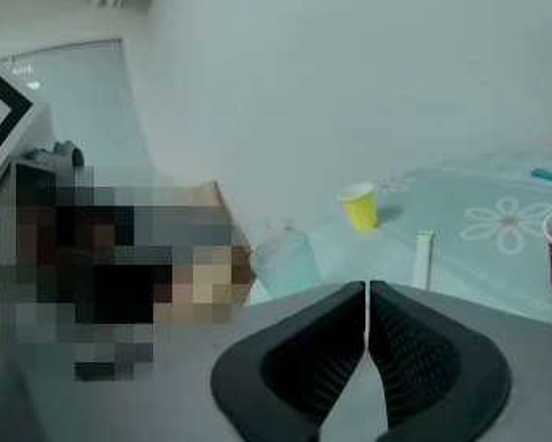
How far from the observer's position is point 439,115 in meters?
0.634

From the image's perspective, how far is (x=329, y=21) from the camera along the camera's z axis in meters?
0.748

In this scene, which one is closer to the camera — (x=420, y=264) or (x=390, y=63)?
(x=420, y=264)

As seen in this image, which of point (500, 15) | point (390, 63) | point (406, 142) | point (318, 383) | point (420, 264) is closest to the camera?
point (318, 383)

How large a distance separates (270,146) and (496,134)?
44.20 inches

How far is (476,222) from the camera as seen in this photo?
0.294 m

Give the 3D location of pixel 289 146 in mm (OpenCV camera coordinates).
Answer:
(58, -386, 1238)

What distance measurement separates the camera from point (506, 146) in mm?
511

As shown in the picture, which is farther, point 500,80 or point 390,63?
point 390,63

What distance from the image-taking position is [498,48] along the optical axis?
0.384m

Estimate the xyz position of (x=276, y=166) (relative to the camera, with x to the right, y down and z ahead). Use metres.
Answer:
(-0.003, -0.306, 1.395)

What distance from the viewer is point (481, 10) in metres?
0.358

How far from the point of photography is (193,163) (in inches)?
82.90

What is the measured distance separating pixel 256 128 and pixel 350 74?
68.9 centimetres

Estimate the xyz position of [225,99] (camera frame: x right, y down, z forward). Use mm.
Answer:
(-351, -730, 1446)

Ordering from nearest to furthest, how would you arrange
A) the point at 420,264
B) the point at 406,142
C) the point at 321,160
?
the point at 420,264 < the point at 406,142 < the point at 321,160

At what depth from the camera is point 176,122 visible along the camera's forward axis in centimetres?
205.6

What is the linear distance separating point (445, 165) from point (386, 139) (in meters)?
0.335

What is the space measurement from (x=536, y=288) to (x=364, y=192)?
1.106 ft

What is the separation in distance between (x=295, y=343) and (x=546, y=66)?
905 mm

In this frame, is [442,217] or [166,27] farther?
[166,27]

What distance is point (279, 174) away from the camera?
4.617 ft

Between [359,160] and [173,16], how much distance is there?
1.881 metres
